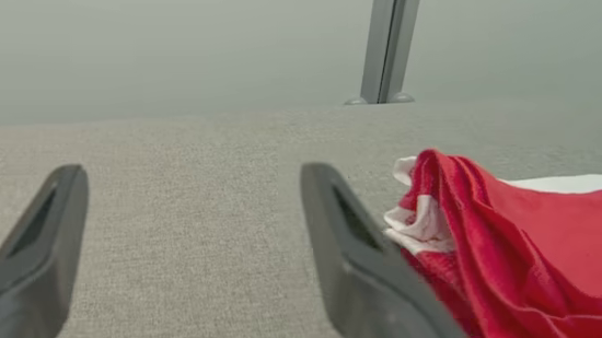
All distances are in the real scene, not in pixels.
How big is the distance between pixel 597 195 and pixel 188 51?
54.1 centimetres

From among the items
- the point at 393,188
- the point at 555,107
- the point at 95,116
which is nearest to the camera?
the point at 393,188

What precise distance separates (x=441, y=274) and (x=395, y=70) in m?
0.631

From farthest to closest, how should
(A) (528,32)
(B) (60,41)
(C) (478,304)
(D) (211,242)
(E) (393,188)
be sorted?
(A) (528,32), (B) (60,41), (E) (393,188), (D) (211,242), (C) (478,304)

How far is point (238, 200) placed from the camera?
333mm

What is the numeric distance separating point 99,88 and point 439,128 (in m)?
0.472

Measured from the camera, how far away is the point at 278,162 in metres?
0.380

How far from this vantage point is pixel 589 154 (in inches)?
16.40

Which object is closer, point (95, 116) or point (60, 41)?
point (60, 41)

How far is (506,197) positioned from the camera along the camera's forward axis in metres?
0.265

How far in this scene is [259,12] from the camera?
27.94 inches

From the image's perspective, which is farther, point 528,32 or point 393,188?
point 528,32

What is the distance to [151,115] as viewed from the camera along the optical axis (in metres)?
0.747

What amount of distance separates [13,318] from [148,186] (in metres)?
0.285

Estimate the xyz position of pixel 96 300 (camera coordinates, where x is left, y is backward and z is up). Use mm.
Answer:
(100, -254, -65)

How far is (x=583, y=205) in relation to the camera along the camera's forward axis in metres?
0.287

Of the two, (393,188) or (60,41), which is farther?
(60,41)

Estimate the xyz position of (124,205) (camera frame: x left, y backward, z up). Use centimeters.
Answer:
(10.9, -32.2, -2.3)

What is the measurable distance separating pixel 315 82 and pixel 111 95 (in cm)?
29.4

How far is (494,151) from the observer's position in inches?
16.25

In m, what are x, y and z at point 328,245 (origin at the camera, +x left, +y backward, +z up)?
(-0.004, -0.090, -0.012)

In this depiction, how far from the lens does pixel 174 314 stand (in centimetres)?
25.1

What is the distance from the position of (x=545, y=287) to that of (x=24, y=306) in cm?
16.8
